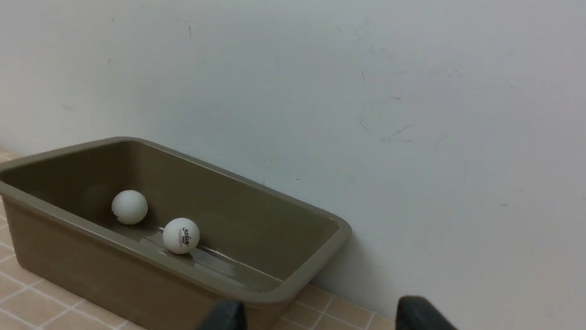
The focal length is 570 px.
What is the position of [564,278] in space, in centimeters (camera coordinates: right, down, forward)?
(26.3, 11.0, 54.8)

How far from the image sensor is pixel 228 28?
635 mm

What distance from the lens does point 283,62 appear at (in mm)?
618

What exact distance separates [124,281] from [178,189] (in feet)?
0.674

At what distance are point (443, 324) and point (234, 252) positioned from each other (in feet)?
1.872

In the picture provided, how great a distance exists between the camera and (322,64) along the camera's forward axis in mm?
601

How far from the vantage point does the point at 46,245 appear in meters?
0.509

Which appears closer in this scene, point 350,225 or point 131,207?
point 350,225

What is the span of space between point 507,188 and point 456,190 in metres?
0.048

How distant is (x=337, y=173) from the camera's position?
62.0 centimetres

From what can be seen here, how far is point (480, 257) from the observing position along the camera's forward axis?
57.6 cm

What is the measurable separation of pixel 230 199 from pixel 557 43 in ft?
1.209

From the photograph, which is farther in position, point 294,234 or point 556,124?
point 294,234

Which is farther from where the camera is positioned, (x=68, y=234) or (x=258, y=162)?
(x=258, y=162)

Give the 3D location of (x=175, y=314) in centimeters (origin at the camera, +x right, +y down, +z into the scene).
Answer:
(-9.8, 12.5, 47.5)

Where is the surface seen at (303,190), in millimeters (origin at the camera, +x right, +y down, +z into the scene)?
(12, 29, 641)

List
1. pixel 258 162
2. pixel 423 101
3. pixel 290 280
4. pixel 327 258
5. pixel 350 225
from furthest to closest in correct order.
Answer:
1. pixel 258 162
2. pixel 350 225
3. pixel 423 101
4. pixel 327 258
5. pixel 290 280

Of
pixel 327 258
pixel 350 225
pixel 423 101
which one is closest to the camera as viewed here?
pixel 327 258

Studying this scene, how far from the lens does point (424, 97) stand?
22.27 inches

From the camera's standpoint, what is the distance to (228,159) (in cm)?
67.1

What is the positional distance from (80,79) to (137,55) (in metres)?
0.094

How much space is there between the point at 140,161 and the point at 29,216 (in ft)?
0.662

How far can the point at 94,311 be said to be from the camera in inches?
20.10
